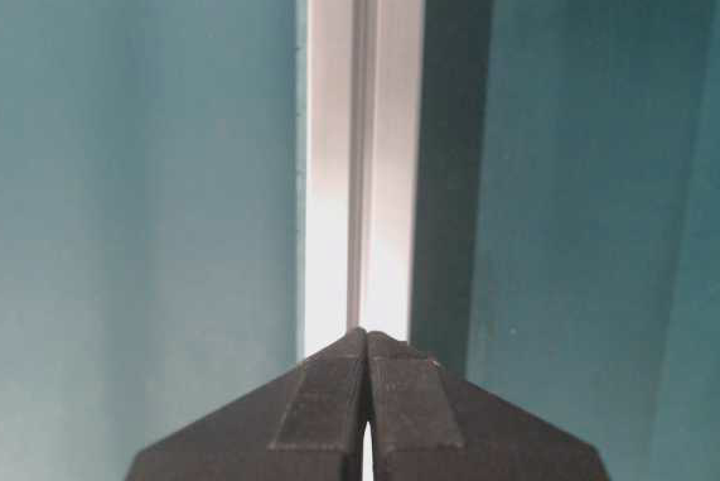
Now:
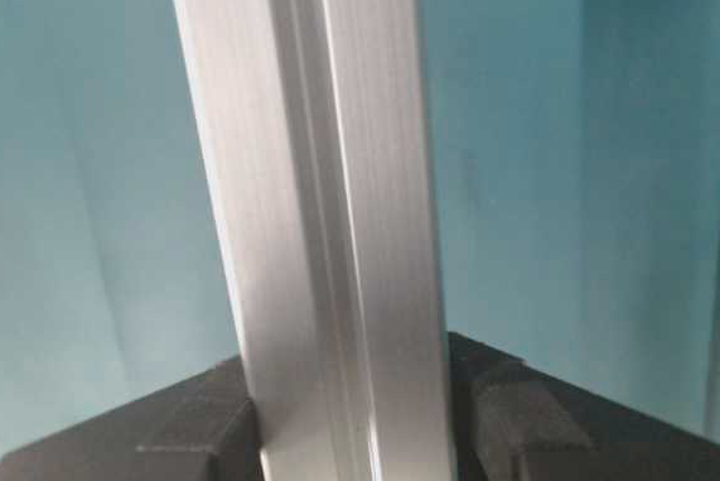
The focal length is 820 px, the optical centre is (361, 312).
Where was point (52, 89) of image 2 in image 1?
out of view
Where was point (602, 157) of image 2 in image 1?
[697, 279]
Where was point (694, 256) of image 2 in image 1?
out of view
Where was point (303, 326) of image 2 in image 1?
moved
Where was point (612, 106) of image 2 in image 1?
out of view
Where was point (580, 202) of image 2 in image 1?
[655, 342]
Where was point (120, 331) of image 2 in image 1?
out of view
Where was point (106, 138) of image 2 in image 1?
out of view
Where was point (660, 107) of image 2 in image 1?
out of view
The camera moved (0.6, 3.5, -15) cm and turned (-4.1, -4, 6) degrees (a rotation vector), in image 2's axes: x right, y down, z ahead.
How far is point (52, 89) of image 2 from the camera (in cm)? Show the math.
Match in image 1: out of view, so can't triangulate
Depth by eye ≈ 40.8 cm
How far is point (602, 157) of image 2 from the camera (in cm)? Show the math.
Match in image 1: (697, 279)
Lens distortion: small
With the camera's turn undone = (697, 279) rotated by (4.1, 4, -6) degrees = (760, 179)
Disparity in x = 760 − 602 = 158 px
Pixels from centre = 760 − 361 = 399 px
Depth = (focal length × move right − pixels from centre × move ahead) / disparity = (820 × 0.6 − 399 × (-15)) / 158 = (492 − (-5985)) / 158 = 6477 / 158 = 41.0 cm
